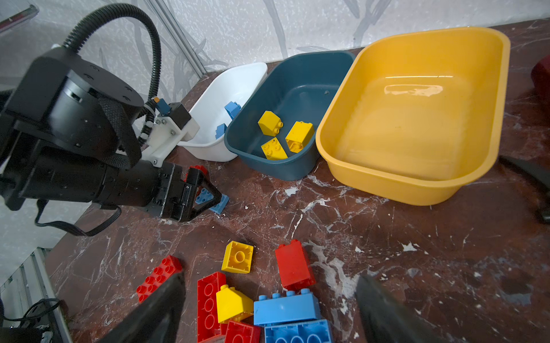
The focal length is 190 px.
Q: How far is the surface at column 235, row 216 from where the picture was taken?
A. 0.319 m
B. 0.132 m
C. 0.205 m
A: A. 0.319 m
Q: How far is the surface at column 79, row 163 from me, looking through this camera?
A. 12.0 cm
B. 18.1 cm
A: B. 18.1 cm
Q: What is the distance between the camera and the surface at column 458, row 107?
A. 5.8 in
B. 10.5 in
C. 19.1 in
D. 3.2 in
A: B. 10.5 in
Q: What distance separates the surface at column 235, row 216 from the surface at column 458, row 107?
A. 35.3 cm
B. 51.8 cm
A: A. 35.3 cm
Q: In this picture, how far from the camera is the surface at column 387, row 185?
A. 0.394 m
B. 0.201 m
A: B. 0.201 m
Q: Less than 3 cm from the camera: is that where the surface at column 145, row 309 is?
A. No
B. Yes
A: A. No
